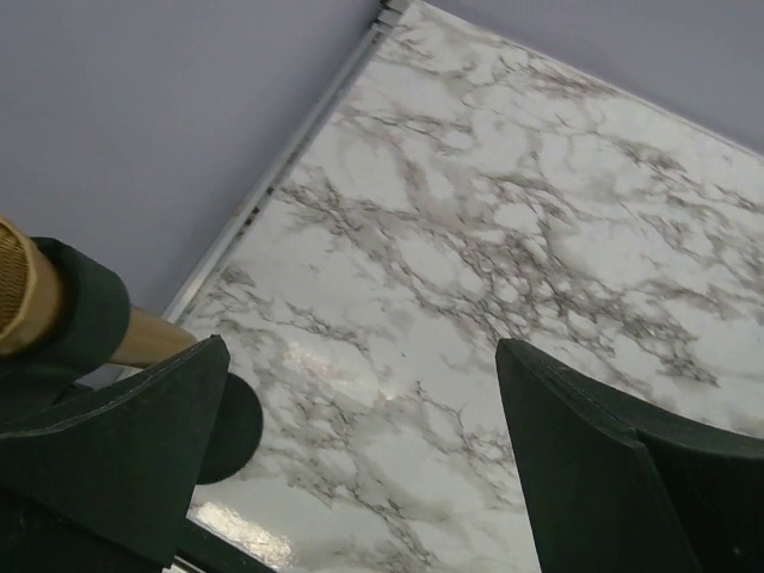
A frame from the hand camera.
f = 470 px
- left/right shift for the gold microphone: 4.0 inches left.
- forward distance from the fingertips along the gripper's pointing direction to the gold microphone: 0.4 inches.
